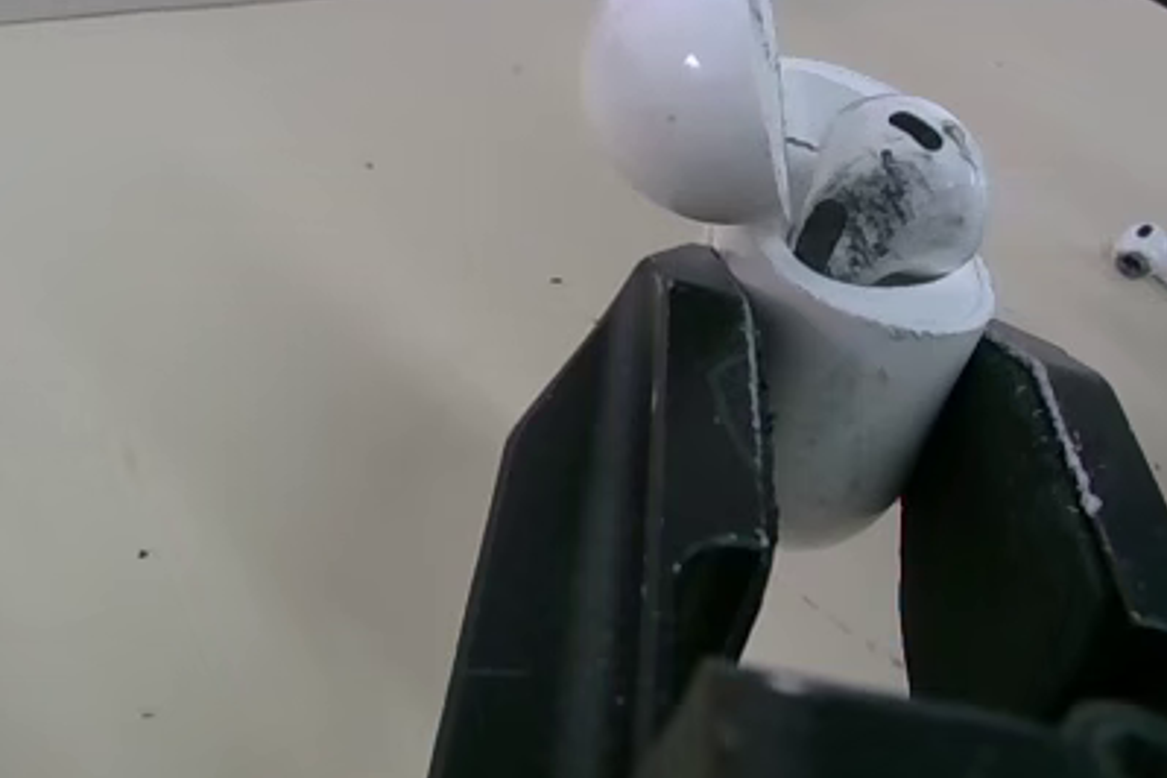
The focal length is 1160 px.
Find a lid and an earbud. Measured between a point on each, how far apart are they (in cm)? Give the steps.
Lid: at (682, 86), depth ≈ 7.1 cm
Earbud: at (896, 203), depth ≈ 7.6 cm
Gap across the image ≈ 1.5 cm
Depth gap = 7.6 - 7.1 = 0.5 cm
Total distance = sqrt(gap across the image^2 + depth gap^2) = sqrt(1.5^2 + 0.5^2) = 1.6 cm
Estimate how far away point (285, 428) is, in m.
0.18
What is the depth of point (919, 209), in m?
0.08
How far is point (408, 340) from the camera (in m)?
0.21
